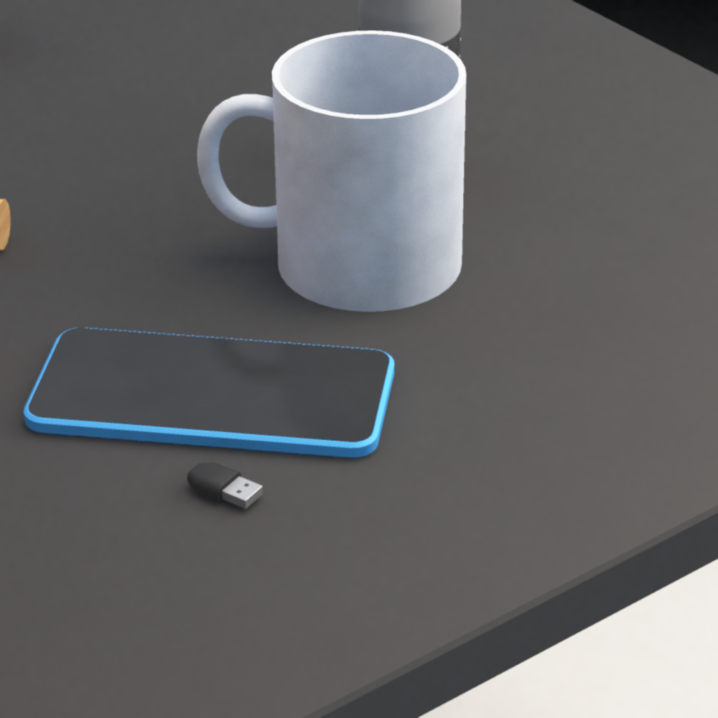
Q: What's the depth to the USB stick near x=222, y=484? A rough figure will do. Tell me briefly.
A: Looks like 890 mm.
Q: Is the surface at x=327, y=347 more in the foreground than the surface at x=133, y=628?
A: No
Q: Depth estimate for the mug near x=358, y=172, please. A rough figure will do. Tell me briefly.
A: It's about 973 mm away.
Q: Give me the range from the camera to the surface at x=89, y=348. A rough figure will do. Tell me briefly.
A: Around 975 mm.
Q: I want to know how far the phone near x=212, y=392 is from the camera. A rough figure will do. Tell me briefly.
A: 946 mm from the camera.
